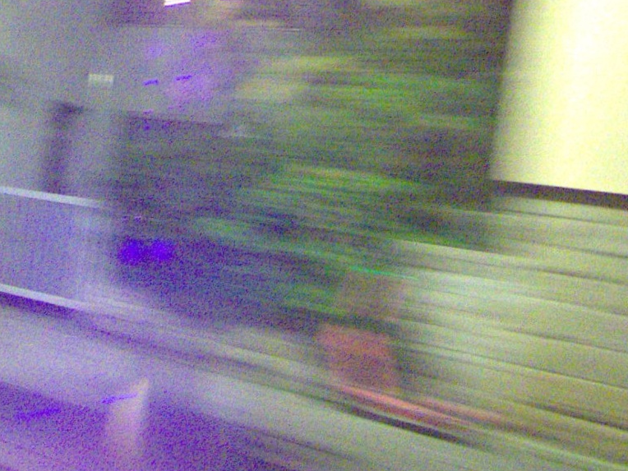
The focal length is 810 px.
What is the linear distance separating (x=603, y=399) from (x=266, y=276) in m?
2.60

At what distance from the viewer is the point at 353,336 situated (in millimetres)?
6359

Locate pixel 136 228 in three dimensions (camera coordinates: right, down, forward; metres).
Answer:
(-1.76, -0.05, 7.90)

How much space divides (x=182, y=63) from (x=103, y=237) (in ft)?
18.3

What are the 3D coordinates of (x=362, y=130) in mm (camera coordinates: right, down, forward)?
(398, -881, 7229)

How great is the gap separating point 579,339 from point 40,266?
17.3ft

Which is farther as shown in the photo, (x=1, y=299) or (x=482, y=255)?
(x=1, y=299)

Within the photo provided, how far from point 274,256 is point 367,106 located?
4.90 feet

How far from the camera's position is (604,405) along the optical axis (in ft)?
20.7

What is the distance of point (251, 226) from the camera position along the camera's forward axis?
7222 millimetres

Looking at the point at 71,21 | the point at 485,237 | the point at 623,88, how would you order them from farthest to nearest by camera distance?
the point at 71,21 > the point at 485,237 > the point at 623,88

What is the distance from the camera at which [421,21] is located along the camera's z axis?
8184mm

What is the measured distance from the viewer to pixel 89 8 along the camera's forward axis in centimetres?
1255

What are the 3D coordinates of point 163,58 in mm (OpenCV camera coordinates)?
(-2416, -2741, 12791)

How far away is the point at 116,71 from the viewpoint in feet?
42.9

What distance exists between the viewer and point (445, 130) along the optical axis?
7.10 metres

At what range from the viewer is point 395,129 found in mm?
6759

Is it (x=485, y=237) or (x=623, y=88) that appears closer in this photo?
(x=623, y=88)

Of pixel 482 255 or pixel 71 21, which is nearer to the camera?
pixel 482 255

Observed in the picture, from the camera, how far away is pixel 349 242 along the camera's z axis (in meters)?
6.97

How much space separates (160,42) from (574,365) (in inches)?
339

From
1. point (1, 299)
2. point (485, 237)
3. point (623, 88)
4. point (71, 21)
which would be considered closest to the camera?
point (623, 88)

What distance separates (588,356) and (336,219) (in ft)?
6.82
